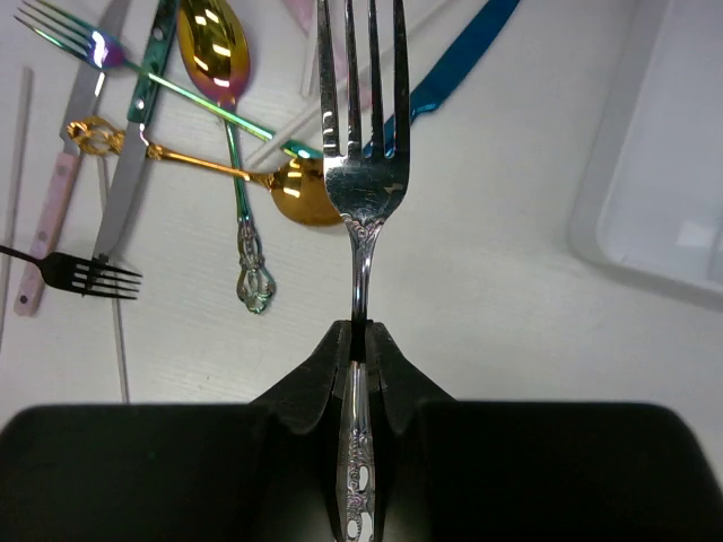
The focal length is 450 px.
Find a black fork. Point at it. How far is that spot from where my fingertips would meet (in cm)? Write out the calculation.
Where the fingertips would meet: at (357, 331), depth ≈ 14.9 cm
Black fork: at (79, 273), depth ≈ 28.8 cm
Forward = object depth − fingertip depth = 28.8 − 14.9 = 13.9 cm
Right of the fingertips ≈ -18.1 cm
Down from the fingertips ≈ -1.8 cm
Straight-line distance = √(forward² + right² + down²) = √(13.9² + (-18.1)² + (-1.8)²) = 22.9 cm
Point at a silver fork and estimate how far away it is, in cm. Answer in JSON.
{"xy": [364, 169], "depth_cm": 14.0}
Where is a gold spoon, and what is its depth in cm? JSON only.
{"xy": [305, 186], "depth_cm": 26.6}
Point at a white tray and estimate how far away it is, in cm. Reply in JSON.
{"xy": [667, 192], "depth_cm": 27.3}
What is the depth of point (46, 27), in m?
0.292
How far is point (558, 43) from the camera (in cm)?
27.3
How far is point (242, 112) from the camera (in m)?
0.287
